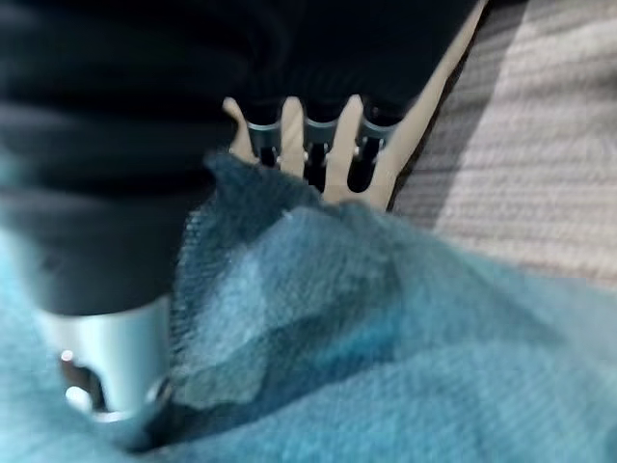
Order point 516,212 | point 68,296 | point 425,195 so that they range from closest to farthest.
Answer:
point 68,296 < point 516,212 < point 425,195

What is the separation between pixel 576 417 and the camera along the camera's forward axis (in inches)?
3.59

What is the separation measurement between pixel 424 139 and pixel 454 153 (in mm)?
65

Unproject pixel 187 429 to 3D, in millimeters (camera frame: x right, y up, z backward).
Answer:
(-31, -53, -89)

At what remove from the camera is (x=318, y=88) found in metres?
0.08

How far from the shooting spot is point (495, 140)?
369 mm

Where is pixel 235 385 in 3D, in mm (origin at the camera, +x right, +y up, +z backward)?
(-18, -43, -94)

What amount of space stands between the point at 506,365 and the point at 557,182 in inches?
11.26

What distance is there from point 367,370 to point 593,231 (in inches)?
10.94

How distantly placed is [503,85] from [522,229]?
247 mm

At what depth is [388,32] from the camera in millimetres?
69

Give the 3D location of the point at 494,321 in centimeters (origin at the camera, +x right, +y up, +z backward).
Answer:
(7.3, -2.8, -11.2)

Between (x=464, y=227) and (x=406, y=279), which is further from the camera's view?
(x=464, y=227)

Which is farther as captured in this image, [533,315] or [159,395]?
[533,315]

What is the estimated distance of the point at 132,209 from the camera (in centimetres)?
5.6

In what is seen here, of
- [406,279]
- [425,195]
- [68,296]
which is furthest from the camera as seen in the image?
[425,195]

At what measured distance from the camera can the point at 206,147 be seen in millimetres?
62

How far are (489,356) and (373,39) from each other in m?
0.10

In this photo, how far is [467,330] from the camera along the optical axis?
108 mm

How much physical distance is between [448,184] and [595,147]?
0.13 m

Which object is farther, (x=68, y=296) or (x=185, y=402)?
(x=185, y=402)

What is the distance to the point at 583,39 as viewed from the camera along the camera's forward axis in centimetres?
38.0

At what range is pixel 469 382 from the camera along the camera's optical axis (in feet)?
0.31
